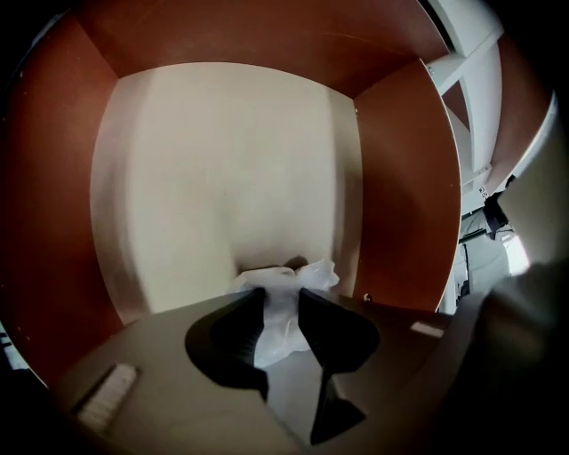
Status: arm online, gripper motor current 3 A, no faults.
Q1. Distance from camera to the spot located at (x=222, y=169): does it exceed 2 inches?
A1. yes

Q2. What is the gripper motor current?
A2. The gripper motor current is 3 A.

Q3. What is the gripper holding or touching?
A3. The gripper appears to be holding a crumpled, white, translucent item that looks like a plastic bag or tissue.

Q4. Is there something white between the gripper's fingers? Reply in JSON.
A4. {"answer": "yes"}

Q5. Of the spot at pixel (x=293, y=197) and the spot at pixel (x=365, y=233), which has the smaller depth?
A5. spot at pixel (x=293, y=197)

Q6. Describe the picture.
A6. A wrist camera looks into a box-like space with reddish-brown sides and a cream-coloured base, with black gripper fingers at a crumpled white item.

Q7. Looking at this photo, what's the depth of the spot at pixel (x=293, y=181), in inches?
A7. 3.8

Q8. So how far away from us is the spot at pixel (x=189, y=272) in this picture, in inches?
A8. 2.9

